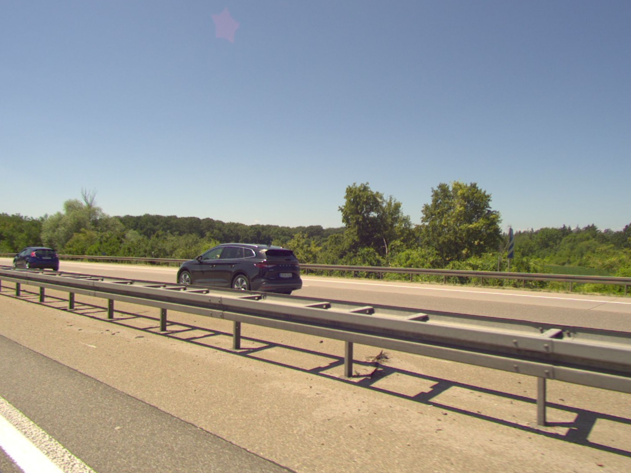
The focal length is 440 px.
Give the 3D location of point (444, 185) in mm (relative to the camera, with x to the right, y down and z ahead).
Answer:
(8943, -3468, 30148)

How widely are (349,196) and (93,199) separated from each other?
59.8 m

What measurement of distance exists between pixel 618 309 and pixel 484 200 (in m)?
16.9

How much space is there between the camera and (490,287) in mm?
22311

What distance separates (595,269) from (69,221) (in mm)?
71265

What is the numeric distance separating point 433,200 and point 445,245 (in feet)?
11.5

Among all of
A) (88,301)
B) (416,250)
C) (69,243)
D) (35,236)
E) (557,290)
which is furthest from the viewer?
(35,236)

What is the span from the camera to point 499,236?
28298 millimetres

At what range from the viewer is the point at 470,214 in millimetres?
28202

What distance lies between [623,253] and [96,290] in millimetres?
28588

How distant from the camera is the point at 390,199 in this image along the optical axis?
3425 centimetres

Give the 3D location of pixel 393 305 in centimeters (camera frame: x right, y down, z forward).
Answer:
(221, 190, 1235)

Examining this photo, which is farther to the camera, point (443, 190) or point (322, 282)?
point (443, 190)

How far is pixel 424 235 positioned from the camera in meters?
29.0

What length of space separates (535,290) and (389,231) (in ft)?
49.0

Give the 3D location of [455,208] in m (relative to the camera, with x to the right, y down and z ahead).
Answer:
(9.83, -1.93, 30.35)

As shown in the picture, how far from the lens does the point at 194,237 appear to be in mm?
45596

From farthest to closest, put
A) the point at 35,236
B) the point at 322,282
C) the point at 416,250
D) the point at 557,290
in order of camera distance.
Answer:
the point at 35,236 > the point at 416,250 > the point at 557,290 > the point at 322,282

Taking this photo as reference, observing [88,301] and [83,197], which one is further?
[83,197]

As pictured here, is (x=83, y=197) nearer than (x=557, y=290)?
No

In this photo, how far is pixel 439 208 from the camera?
97.2ft

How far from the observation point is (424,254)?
28633 mm

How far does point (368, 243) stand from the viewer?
33.9m
